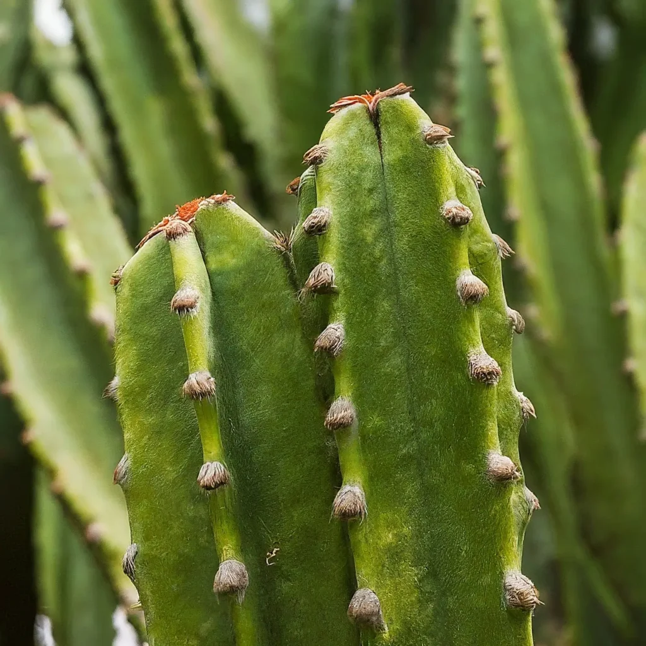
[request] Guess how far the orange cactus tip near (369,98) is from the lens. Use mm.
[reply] 385 mm.
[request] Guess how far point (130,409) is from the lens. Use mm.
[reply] 385 mm.
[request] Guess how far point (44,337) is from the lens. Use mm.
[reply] 571 mm.
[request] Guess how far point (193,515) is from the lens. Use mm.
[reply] 376 mm.
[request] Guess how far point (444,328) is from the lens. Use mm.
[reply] 366 mm.
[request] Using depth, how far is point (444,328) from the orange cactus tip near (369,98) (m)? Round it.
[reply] 0.08 m.
